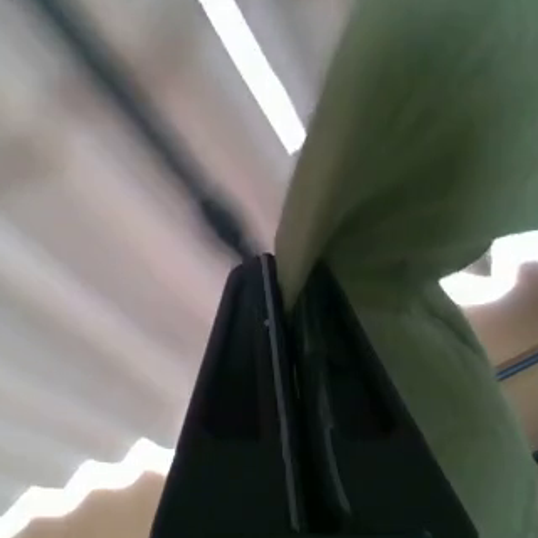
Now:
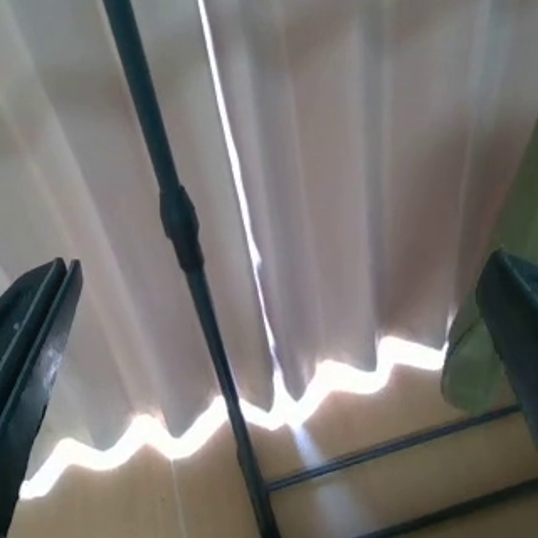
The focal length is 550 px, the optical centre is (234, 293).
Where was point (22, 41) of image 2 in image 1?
[13, 58]
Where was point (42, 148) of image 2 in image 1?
[73, 159]
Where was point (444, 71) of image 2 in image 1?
out of view
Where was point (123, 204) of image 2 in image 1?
[172, 188]
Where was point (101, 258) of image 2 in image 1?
[168, 246]
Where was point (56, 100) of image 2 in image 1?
[68, 107]
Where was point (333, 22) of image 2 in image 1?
out of view
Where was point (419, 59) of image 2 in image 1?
out of view
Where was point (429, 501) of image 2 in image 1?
out of view
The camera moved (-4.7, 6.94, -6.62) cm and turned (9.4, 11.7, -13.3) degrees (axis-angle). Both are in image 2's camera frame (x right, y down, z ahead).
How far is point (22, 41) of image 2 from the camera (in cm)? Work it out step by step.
Same point in image 1: (13, 58)
Lens distortion: small
Without the rotation = (13, 58) rotated by (-9.4, -11.7, 13.3) degrees = (-56, 83)
Parallax in x = -56 - 22 = -78 px
Pixels from centre = -56 - 234 = -290 px
Depth = (focal length * move right - pixels from centre * move ahead) / parallax = (550 * (-4.7) - (-290) * (-6.62)) / (-78) = (-2585 - 1919.8) / (-78) = -4504.8 / (-78) = 57.8 cm
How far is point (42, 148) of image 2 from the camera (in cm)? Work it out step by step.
Same point in image 1: (73, 159)
Lens distortion: small
Without the rotation = (73, 159) rotated by (-9.4, -11.7, 13.3) degrees = (-22, 197)
Parallax in x = -22 - 42 = -64 px
Pixels from centre = -22 - 234 = -256 px
Depth = (focal length * move right - pixels from centre * move ahead) / parallax = (550 * (-4.7) - (-256) * (-6.62)) / (-64) = (-2585 - 1694.72) / (-64) = -4279.72 / (-64) = 66.9 cm
